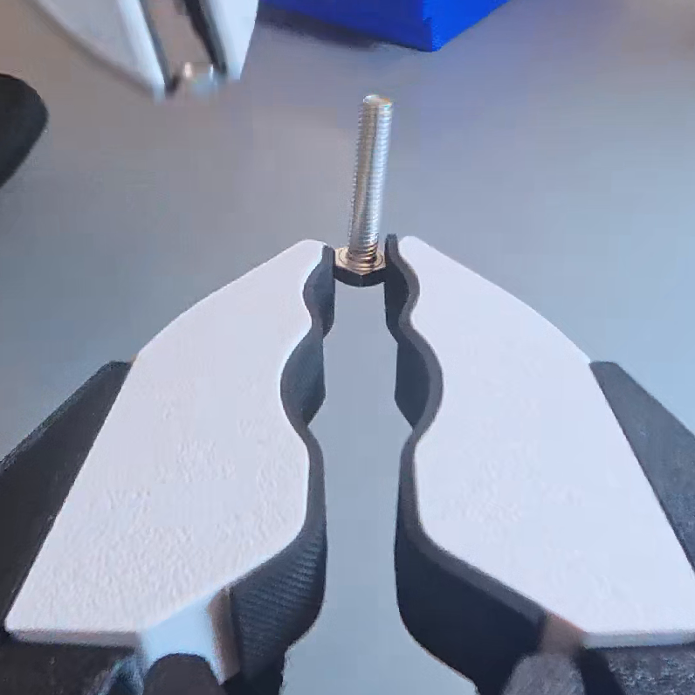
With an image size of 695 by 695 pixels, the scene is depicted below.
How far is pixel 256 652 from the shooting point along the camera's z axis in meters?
0.077

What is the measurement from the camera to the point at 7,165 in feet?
1.140

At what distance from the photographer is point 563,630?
0.065 m

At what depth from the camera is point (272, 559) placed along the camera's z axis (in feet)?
0.235

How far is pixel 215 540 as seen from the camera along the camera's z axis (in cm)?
7.4

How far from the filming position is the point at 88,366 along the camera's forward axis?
26.2 centimetres
